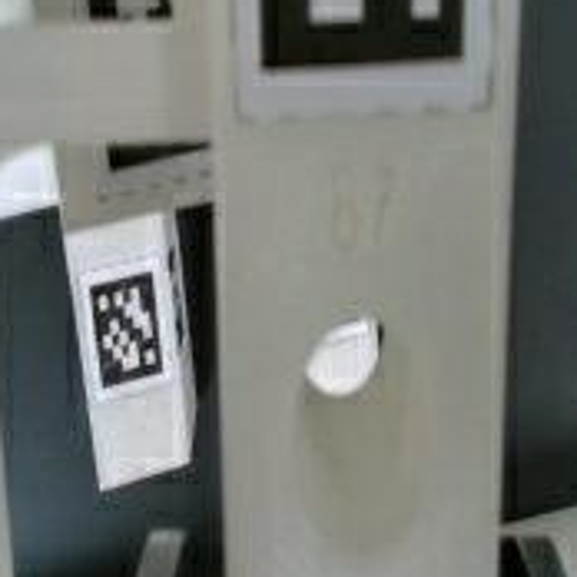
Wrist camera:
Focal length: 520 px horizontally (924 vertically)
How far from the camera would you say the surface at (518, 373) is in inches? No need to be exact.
8
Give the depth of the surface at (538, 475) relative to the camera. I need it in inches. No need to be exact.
9
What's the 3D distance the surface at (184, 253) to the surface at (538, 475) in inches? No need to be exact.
6
